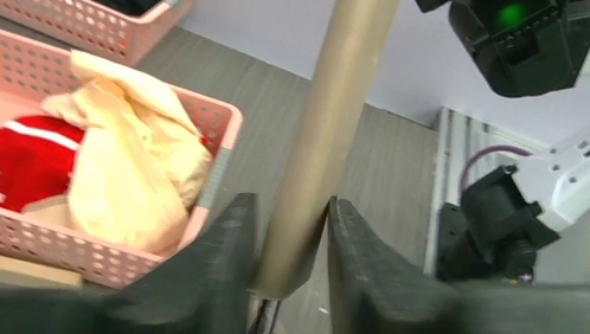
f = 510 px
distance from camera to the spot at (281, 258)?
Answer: The scene depth at the spot at (281, 258) is 13 cm.
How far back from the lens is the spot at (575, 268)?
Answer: The range from the camera to the spot at (575, 268) is 65 cm.
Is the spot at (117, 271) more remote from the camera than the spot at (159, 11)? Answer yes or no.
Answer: No.
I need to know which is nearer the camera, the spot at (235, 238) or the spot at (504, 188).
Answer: Between the spot at (235, 238) and the spot at (504, 188), the lens is nearest to the spot at (235, 238).
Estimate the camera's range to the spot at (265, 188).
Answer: In camera coordinates, the spot at (265, 188) has a depth of 60 cm.
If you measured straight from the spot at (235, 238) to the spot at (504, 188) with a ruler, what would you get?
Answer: In the real scene, the spot at (235, 238) and the spot at (504, 188) are separated by 44 cm, point to point.
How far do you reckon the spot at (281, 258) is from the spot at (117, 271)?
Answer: The vector from the spot at (281, 258) to the spot at (117, 271) has a length of 35 cm.
